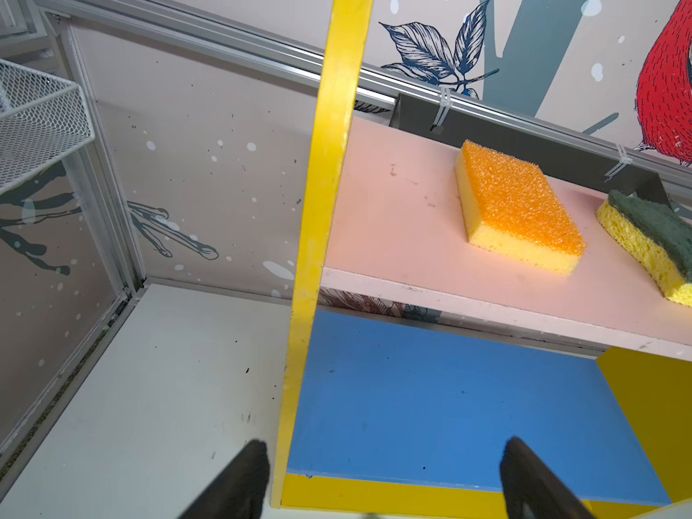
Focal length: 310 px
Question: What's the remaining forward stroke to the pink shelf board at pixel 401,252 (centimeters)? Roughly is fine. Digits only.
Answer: 9

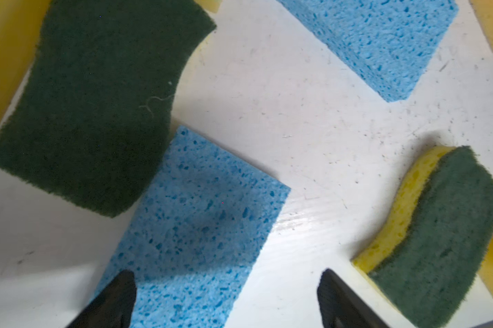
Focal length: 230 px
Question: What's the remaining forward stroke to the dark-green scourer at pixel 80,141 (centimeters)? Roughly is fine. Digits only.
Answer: 4

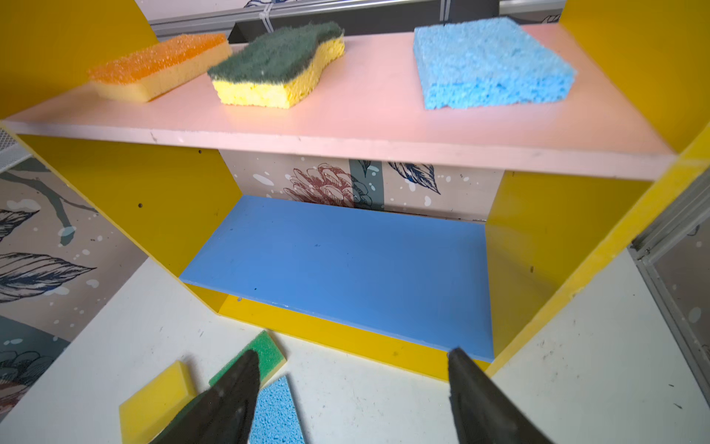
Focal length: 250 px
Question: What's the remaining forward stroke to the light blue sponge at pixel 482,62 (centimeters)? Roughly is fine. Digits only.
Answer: 11

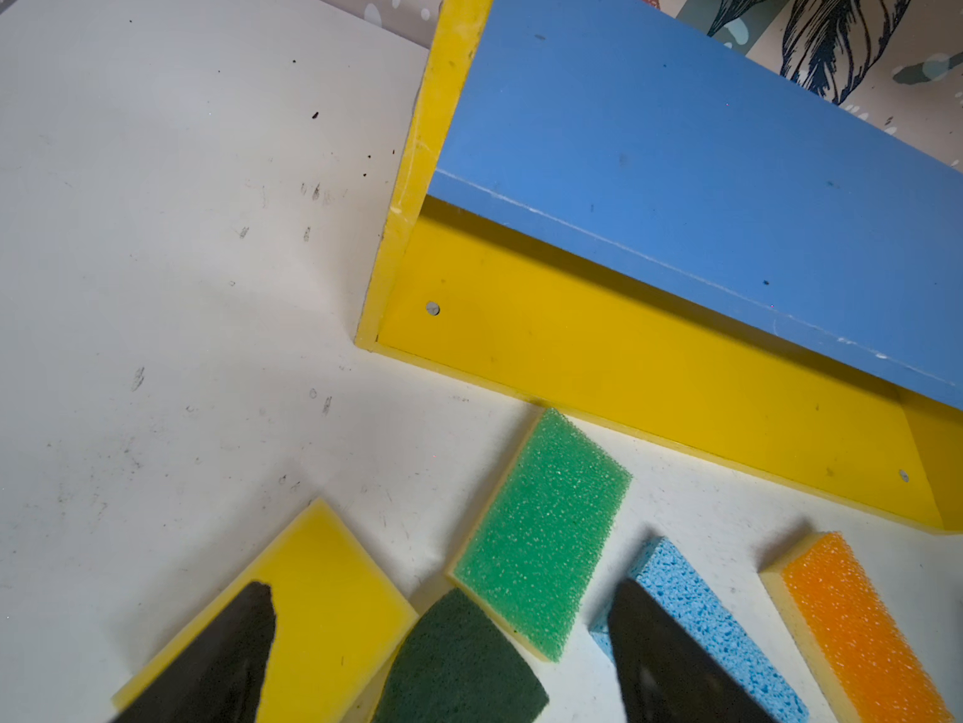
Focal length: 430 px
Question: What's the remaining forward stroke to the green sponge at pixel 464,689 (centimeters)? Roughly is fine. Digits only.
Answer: 5

